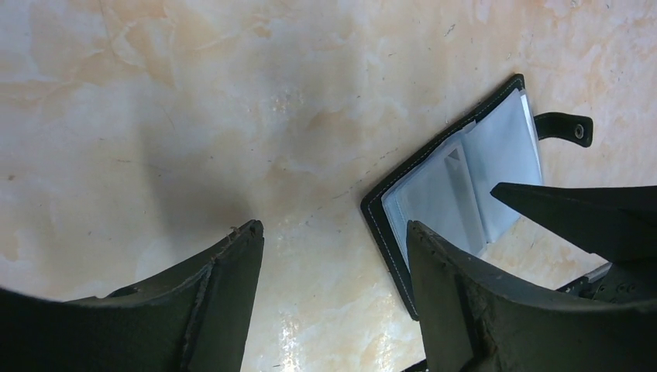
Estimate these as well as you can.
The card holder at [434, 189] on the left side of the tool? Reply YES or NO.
NO
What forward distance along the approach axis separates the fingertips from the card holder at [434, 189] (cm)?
4.6
